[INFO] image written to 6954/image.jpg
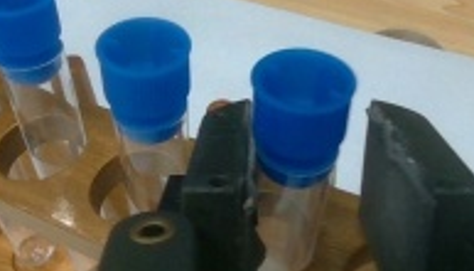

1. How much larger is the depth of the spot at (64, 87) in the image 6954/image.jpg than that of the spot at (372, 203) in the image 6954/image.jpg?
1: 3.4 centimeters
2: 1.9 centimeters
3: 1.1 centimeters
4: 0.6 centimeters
1
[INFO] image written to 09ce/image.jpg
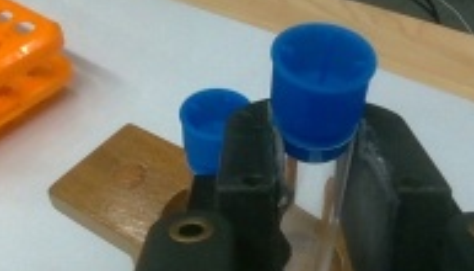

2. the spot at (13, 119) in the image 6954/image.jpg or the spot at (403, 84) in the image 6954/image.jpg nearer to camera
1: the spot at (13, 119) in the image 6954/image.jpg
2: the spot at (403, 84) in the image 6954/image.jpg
1
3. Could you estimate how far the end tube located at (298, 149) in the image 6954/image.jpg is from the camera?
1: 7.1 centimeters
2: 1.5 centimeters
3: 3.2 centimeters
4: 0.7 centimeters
1
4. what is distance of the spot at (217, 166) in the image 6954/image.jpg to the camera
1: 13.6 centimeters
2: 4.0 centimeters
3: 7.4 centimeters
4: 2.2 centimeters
3
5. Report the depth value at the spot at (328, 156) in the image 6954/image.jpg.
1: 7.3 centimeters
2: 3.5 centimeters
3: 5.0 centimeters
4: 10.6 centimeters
1
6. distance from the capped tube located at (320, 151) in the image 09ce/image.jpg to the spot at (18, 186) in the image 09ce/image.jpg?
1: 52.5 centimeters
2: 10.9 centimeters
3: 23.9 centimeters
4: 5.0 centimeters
3
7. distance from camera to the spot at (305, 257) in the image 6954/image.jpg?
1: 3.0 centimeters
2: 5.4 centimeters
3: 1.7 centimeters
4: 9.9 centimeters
4
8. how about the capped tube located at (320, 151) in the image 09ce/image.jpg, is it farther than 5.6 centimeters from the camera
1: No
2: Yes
2
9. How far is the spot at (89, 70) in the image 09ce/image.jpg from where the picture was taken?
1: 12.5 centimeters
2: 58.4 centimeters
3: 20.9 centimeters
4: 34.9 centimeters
4
